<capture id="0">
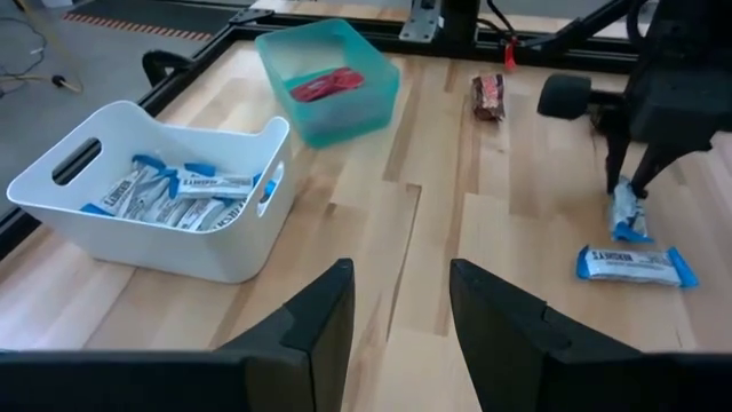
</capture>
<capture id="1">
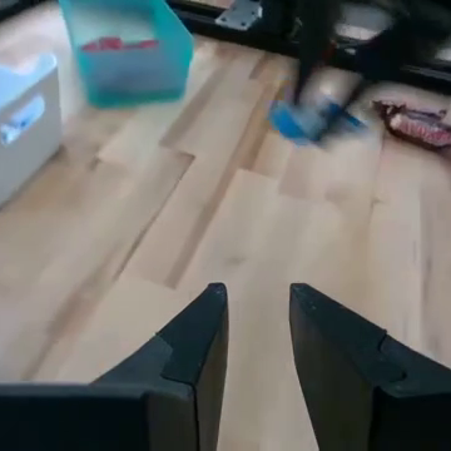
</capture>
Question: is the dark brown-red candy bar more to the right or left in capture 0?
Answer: Right

